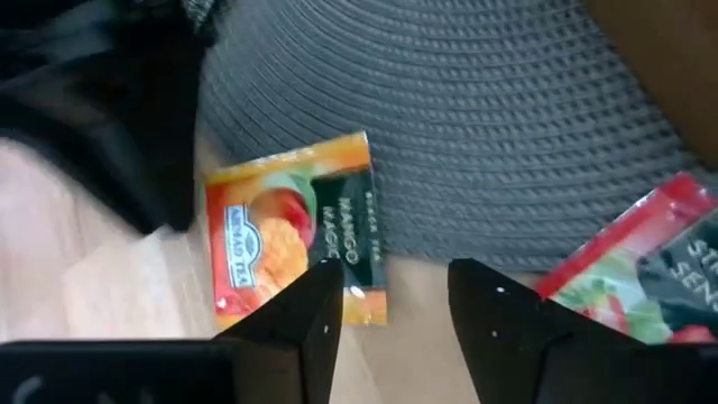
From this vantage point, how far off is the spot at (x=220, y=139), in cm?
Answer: 17.2 cm
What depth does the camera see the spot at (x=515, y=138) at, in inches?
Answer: 4.9 in
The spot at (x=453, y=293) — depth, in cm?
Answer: 10.0 cm
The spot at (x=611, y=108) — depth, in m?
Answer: 0.114 m
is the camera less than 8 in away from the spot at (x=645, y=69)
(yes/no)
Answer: Yes
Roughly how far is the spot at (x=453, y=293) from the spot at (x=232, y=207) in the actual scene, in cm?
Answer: 10.2 cm
